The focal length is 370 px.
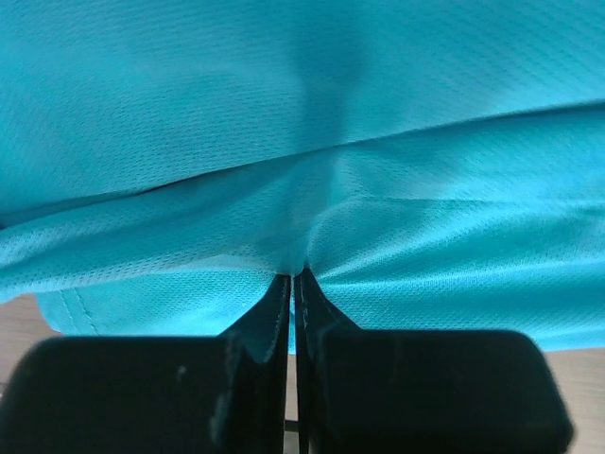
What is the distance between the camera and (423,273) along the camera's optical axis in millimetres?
137

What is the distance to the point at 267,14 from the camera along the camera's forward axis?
8.7 cm

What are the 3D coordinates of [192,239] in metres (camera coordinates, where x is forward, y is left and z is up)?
(0.122, 0.037, -0.004)

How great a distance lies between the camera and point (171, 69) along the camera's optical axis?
3.88 inches

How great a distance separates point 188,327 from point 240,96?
0.102 metres

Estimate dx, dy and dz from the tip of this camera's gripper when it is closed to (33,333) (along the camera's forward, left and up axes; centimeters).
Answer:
(7.3, 16.0, -4.5)

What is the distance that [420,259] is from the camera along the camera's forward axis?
13.4cm

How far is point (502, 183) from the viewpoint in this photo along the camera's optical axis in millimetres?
113

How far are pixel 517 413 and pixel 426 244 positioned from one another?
10.6cm

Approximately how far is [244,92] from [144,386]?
3.44 inches

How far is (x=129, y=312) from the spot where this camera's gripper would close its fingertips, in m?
0.073

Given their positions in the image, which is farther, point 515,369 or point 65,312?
point 65,312

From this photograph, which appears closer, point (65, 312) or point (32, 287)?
point (32, 287)

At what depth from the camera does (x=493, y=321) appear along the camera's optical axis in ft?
0.474

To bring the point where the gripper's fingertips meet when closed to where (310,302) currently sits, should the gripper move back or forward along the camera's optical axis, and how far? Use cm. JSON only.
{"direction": "back", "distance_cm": 4.1}

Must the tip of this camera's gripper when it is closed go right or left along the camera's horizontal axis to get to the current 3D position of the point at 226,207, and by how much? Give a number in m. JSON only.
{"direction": "left", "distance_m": 0.022}

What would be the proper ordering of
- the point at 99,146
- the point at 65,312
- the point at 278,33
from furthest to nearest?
the point at 65,312 → the point at 99,146 → the point at 278,33

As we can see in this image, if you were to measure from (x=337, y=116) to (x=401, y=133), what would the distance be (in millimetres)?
20

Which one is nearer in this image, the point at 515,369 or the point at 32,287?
the point at 515,369

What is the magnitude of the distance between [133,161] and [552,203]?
0.440 feet

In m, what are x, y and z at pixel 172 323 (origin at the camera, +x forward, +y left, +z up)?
(0.157, 0.056, -0.040)

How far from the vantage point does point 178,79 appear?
0.101 m

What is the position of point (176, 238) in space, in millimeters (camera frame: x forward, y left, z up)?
(123, 42, -3)

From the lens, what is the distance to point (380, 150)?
112 millimetres

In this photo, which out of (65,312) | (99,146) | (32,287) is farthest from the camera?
(65,312)

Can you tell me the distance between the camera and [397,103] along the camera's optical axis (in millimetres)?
102
